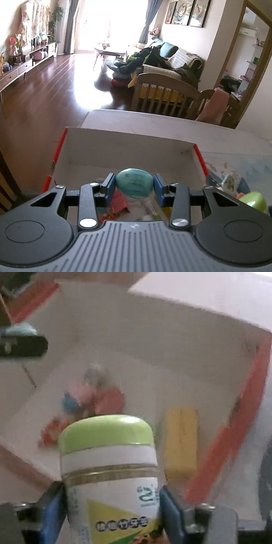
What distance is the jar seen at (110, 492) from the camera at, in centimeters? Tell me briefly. 11.7 cm.
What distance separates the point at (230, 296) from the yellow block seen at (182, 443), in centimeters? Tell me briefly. Around 29.5 cm, point to point.
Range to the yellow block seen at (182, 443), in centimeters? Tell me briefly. Somewhere near 31.7 cm.
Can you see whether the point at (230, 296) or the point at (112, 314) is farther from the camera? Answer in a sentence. It's the point at (230, 296).
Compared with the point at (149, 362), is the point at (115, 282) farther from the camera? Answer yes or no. Yes
